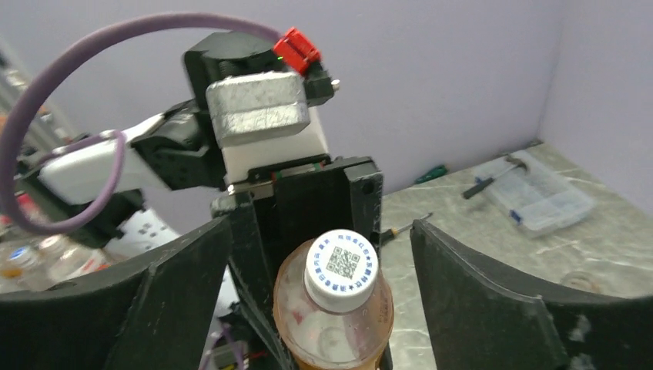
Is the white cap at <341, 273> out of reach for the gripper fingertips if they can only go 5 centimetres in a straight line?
Nope.
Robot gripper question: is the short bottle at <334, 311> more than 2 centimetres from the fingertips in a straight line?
Yep.
